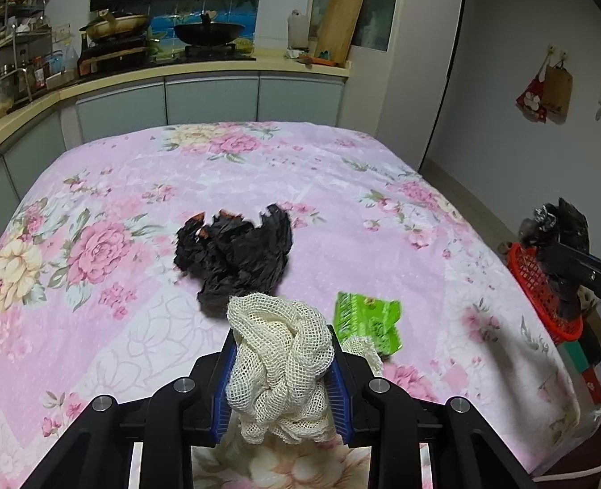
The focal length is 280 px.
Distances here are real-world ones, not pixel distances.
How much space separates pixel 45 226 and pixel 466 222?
0.56 metres

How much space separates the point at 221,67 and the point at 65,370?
1.06 meters

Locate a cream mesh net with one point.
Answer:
(283, 364)

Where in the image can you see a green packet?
(368, 323)

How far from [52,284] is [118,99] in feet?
3.06

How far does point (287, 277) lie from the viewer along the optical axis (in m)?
0.23

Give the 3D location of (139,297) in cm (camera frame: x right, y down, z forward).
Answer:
(-12.7, 4.0, 18.8)

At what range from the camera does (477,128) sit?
1772 mm

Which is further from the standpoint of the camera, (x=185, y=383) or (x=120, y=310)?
(x=120, y=310)

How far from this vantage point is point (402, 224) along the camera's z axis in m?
0.31

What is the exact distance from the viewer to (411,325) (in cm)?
21.2

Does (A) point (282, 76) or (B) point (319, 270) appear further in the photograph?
(A) point (282, 76)

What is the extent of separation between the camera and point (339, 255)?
0.26 m

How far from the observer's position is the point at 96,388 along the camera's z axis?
0.13m

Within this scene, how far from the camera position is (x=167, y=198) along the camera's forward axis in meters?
0.29

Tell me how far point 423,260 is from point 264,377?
24.1 cm

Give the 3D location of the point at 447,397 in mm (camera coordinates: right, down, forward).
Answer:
(114, 111, 163)

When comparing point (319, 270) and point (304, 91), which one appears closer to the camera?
point (319, 270)

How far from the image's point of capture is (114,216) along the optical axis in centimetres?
24.9
